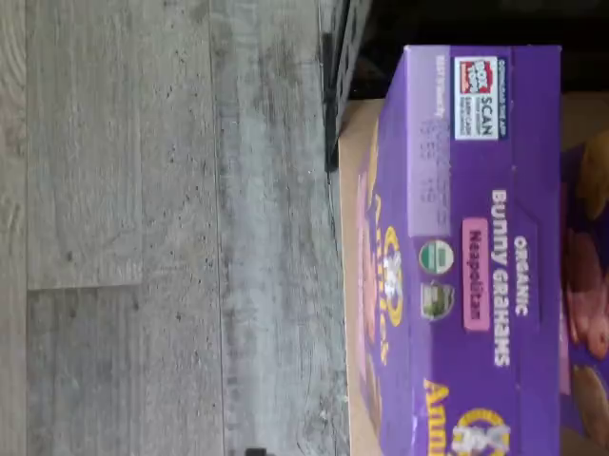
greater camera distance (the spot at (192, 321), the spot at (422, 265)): the spot at (192, 321)
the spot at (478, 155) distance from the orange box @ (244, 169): no orange box visible
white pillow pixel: no white pillow in view
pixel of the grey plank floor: (171, 228)
